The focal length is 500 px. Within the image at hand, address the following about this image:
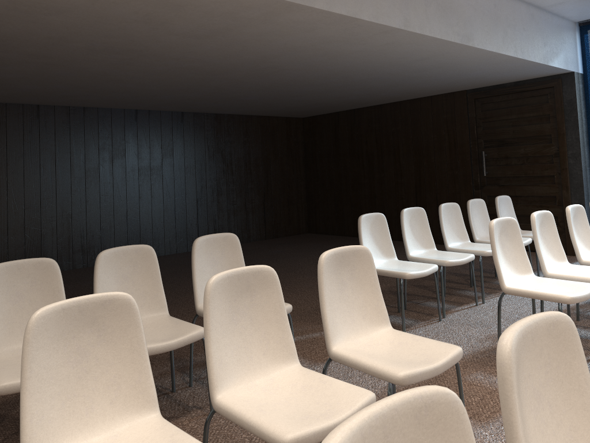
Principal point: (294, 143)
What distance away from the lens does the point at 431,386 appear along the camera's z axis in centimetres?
89

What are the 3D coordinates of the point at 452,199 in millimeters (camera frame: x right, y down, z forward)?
(2534, 897, 8122)

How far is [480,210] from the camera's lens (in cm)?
568

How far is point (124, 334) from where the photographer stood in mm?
1751

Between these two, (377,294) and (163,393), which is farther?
(163,393)

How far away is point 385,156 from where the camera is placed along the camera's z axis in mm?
9157

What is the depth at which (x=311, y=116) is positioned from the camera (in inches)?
419

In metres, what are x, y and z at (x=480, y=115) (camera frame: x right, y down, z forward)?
(2.87, -0.43, 7.80)

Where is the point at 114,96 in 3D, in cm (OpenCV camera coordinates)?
(-251, -65, 704)

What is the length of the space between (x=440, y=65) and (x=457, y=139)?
2.45 m

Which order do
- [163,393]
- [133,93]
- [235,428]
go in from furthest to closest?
[133,93], [163,393], [235,428]

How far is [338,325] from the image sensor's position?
2.39 m

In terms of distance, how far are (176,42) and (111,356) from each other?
3.16 meters

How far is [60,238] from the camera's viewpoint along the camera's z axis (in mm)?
7489

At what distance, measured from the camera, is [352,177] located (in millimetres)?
9759

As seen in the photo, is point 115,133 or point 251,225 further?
point 251,225

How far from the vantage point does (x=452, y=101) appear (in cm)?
813

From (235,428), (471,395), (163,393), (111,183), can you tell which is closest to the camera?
(235,428)

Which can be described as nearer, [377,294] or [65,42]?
[377,294]

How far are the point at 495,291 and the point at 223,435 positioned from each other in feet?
11.5

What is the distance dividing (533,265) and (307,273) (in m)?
2.81

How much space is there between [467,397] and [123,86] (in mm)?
5133

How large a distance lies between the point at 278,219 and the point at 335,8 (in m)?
6.94
